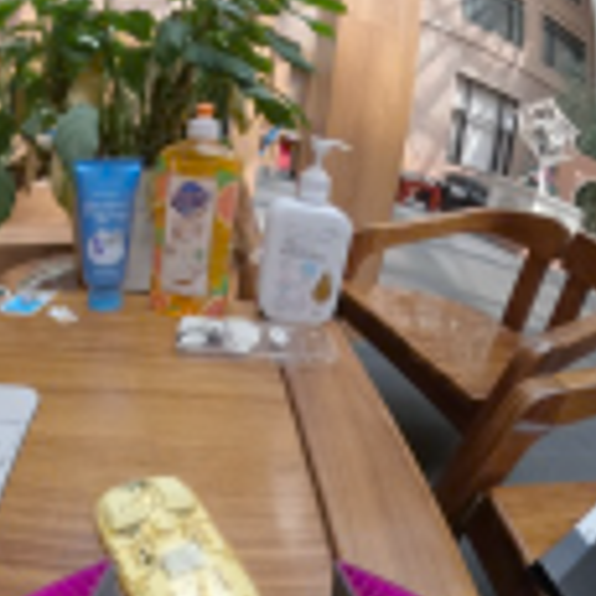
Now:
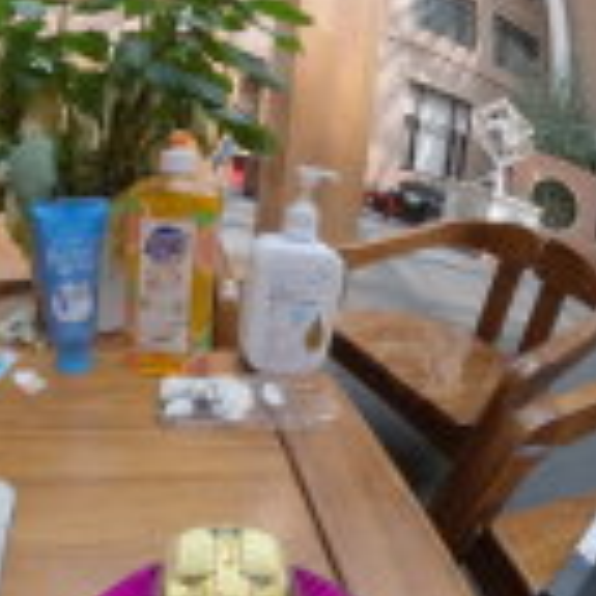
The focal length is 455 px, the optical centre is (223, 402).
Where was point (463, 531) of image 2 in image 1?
[464, 500]
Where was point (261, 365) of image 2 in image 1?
[273, 313]
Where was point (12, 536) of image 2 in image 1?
[32, 428]
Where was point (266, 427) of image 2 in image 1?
[270, 362]
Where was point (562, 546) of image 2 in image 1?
[561, 524]
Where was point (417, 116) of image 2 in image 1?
[465, 111]
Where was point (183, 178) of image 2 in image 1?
[209, 143]
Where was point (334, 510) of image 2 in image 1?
[320, 432]
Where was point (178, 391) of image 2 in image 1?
[194, 326]
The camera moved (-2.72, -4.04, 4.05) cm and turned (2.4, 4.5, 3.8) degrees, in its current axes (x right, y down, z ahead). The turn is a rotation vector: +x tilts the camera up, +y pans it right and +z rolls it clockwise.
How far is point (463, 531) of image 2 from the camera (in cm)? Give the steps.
In image 1: (464, 500)
Lens distortion: too large to triangulate
Depth by eye ≈ 54.5 cm
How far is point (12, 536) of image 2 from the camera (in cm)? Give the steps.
In image 1: (32, 428)
Lens distortion: too large to triangulate
Depth by eye ≈ 24.4 cm
